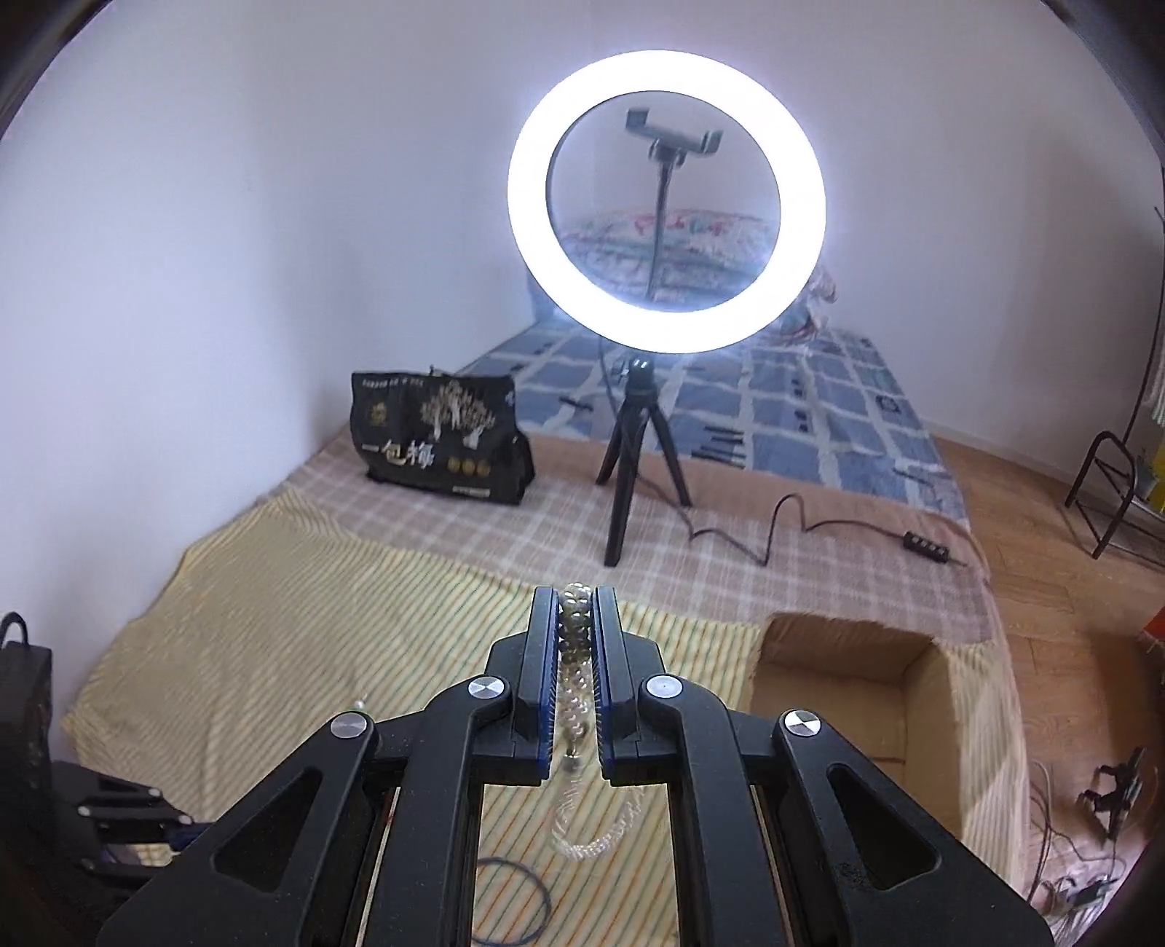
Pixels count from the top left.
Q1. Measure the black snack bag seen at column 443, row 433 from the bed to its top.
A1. 136 millimeters

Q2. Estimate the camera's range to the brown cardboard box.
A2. 288 millimeters

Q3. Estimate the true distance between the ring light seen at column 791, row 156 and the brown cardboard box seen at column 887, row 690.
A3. 428 millimeters

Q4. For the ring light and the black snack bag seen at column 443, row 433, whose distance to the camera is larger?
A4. the black snack bag

